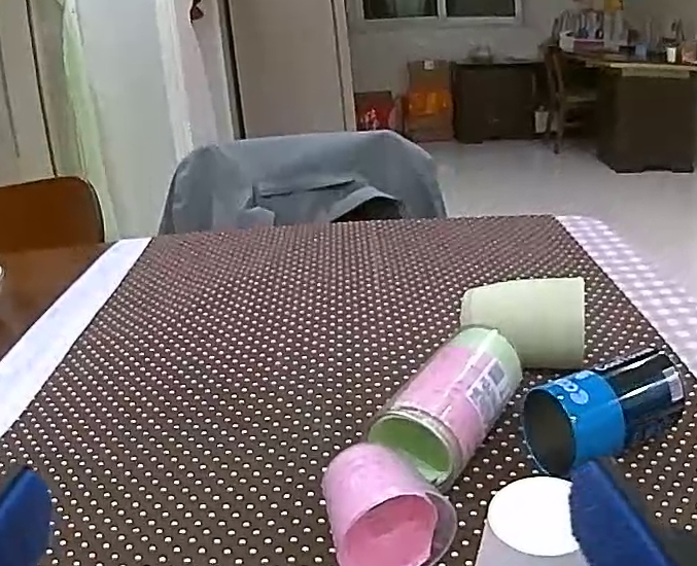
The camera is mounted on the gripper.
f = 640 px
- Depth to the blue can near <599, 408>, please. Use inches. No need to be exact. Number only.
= 15
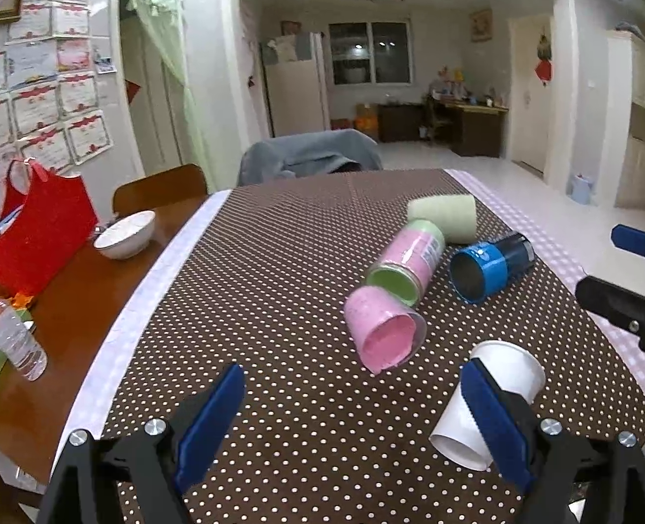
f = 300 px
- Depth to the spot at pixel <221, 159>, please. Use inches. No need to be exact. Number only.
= 90
